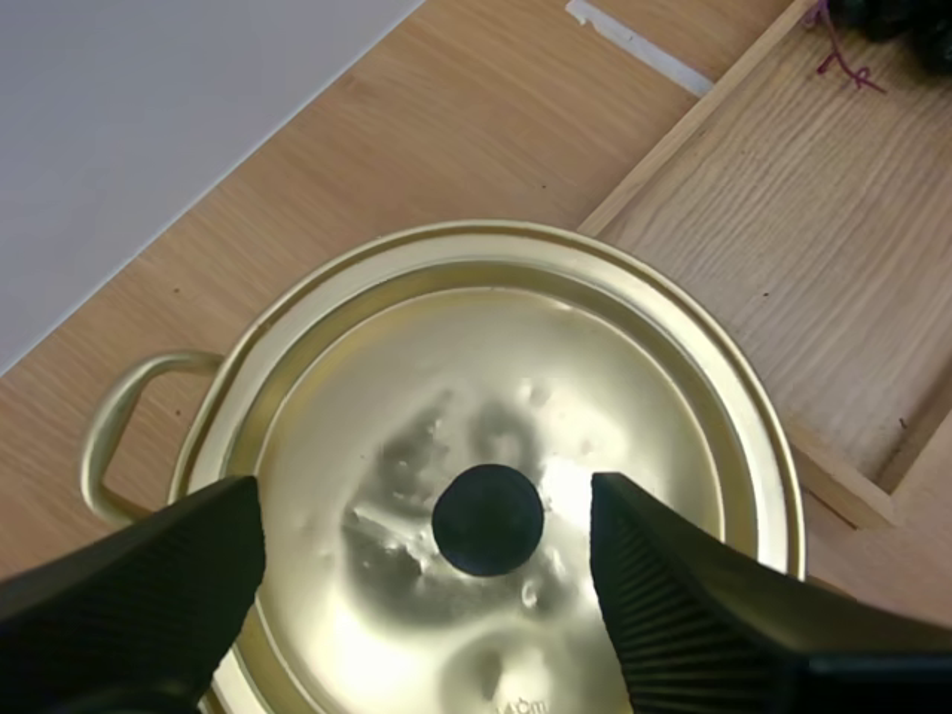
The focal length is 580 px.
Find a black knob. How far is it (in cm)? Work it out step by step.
Pixel: (490, 518)
Edge pixels: (448, 561), (529, 480)
Size in pixels = sqrt((529 - 448)^2 + (561 - 480)^2) = 115 px
Real size: about 2.9 cm
Distance from the camera = focal length * real size / size in pixels = 580 * 2.9 / 115 = 14.6 cm
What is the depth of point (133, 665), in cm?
7.3
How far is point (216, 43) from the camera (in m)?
0.29
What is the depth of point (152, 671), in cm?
7.7
